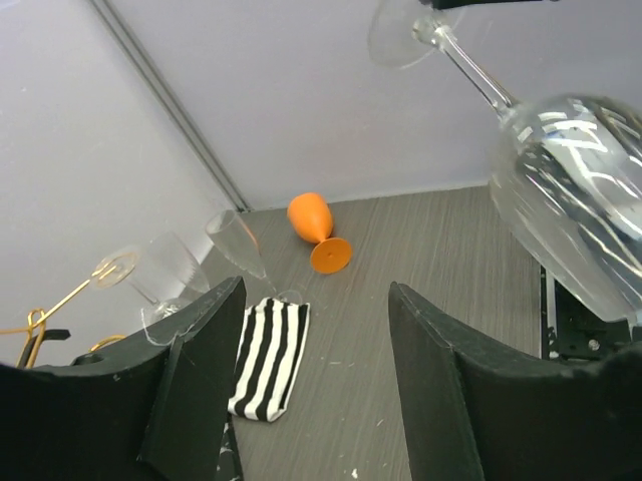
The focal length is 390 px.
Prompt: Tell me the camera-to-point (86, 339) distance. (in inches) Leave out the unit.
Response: 28.5

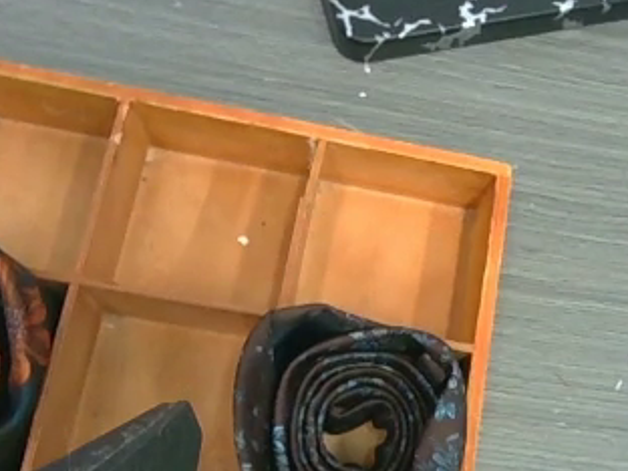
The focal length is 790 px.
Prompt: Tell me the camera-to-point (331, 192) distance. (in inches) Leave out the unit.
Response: 15.6

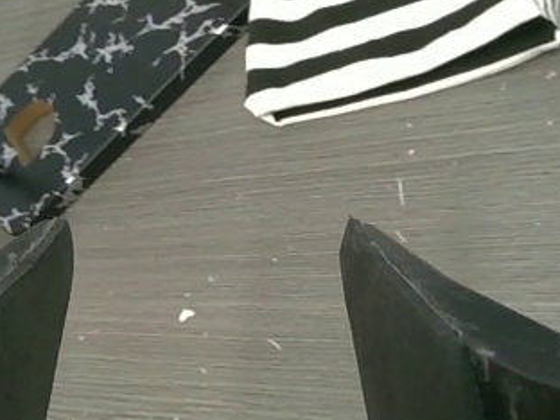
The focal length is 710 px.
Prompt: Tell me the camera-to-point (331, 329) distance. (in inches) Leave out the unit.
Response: 16.0

